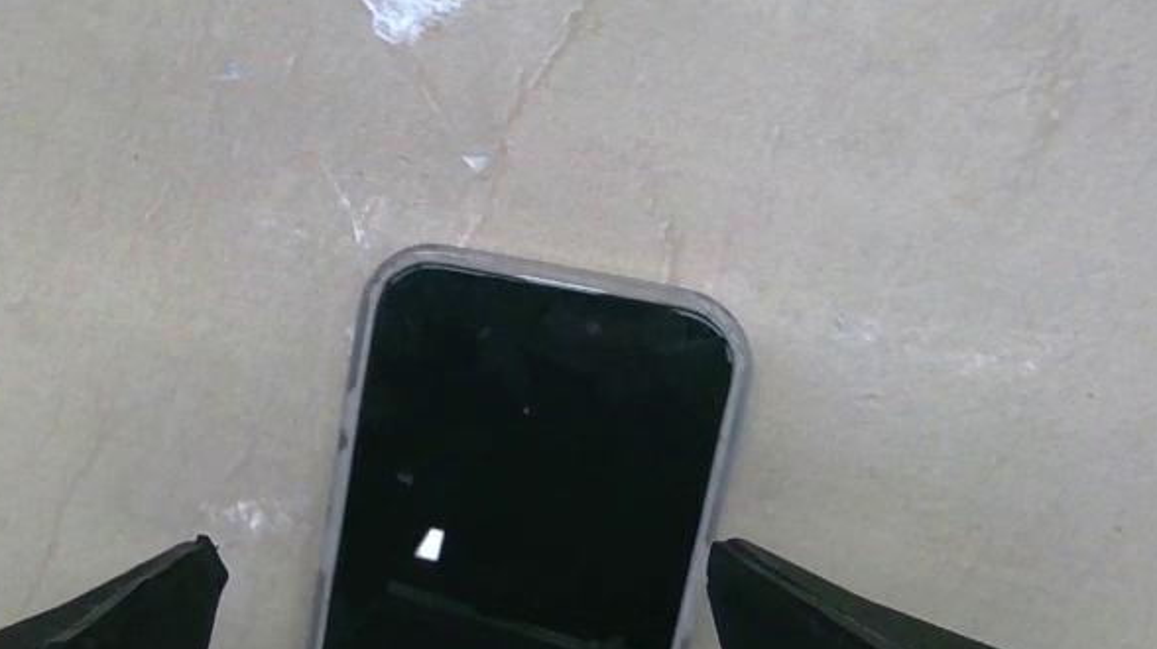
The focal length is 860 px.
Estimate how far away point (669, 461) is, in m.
0.166
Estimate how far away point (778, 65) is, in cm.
16.4
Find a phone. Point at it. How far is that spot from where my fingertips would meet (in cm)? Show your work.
Where the fingertips would meet: pixel (465, 519), depth ≈ 14.8 cm
Phone: pixel (544, 394), depth ≈ 16.8 cm
Forward = object depth − fingertip depth = 16.8 − 14.8 = 2.0 cm
Right of the fingertips ≈ 1.5 cm
Down from the fingertips ≈ -2.1 cm
Total distance = √(forward² + right² + down²) = √(2.0² + 1.5² + (-2.1)²) = 3.3 cm
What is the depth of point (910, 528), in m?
0.170
